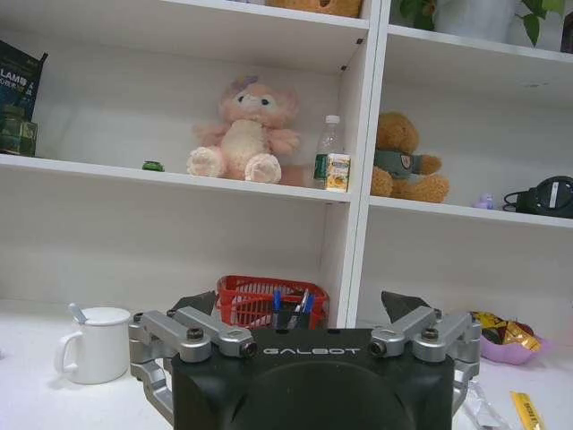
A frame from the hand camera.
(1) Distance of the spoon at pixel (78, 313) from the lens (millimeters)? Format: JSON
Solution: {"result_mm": 522}
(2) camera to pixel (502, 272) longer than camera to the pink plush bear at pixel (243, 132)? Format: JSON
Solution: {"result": true}
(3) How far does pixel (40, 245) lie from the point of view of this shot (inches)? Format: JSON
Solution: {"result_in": 34.9}
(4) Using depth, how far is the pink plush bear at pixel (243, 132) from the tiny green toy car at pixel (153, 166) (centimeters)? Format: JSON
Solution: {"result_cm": 21.2}
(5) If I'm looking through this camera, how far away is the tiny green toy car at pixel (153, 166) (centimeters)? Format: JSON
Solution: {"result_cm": 71.0}
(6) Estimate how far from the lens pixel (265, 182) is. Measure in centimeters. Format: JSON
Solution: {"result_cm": 71.1}
